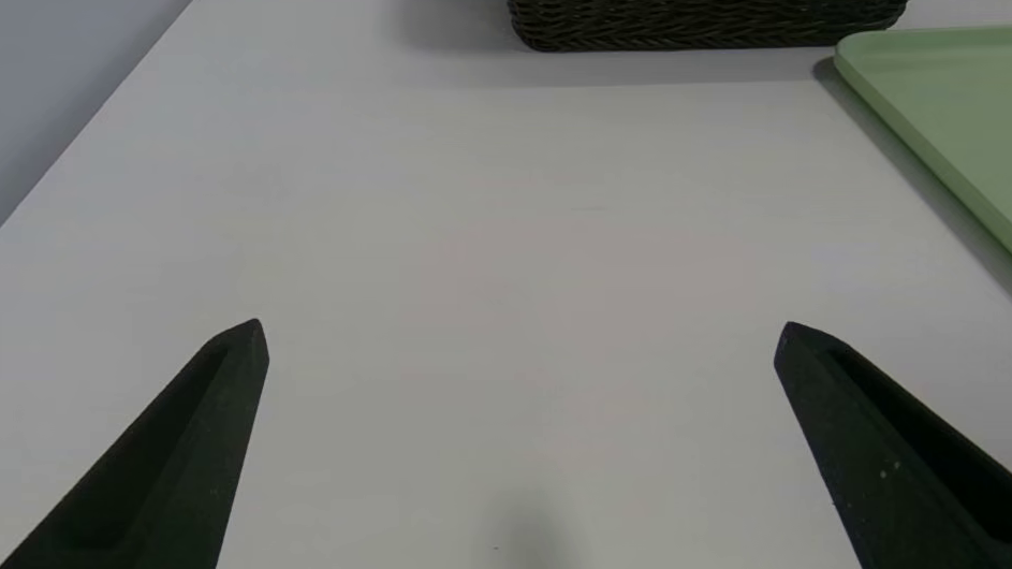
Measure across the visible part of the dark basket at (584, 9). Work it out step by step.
Physical size: about 23.4 cm
Opposite edges: (511, 9), (903, 9)
Size in pixels = 903 - 511 = 392 px
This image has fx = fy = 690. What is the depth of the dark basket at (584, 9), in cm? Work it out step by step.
Distance from the camera = focal length * physical size / size in pixels = 690 * 23.4 / 392 = 41.2 cm
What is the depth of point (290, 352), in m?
0.25
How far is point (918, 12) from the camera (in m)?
0.46
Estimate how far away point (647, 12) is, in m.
0.41
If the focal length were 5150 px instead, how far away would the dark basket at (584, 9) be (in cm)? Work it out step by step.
Distance from the camera = focal length * physical size / size in pixels = 5150 * 23.4 / 392 = 307.4 cm
